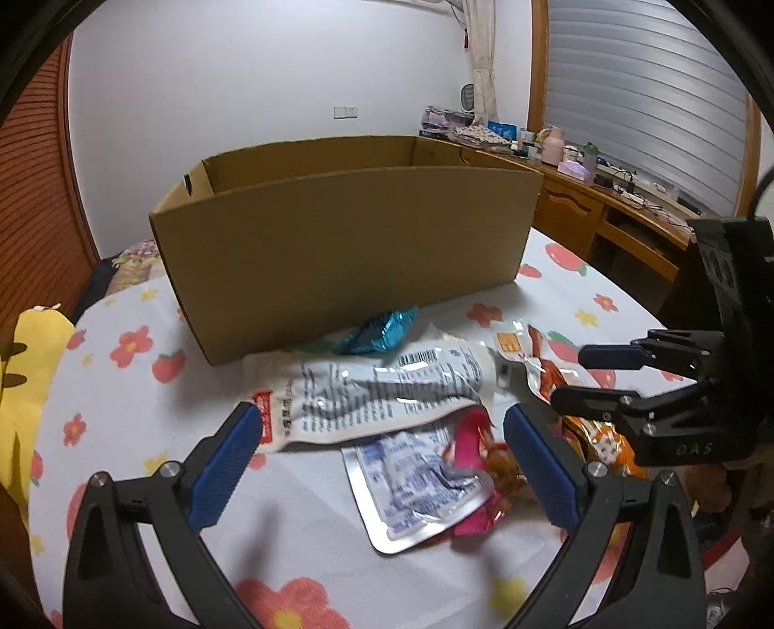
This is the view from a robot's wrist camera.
Query: Please estimate the real-world length of the small teal wrapper near [380, 335], taking its longest visible dimension. Give it in metres.
Result: 0.060
Query: Need depth of the small teal wrapper near [380, 335] from the camera. Give it in metres.
Result: 0.191
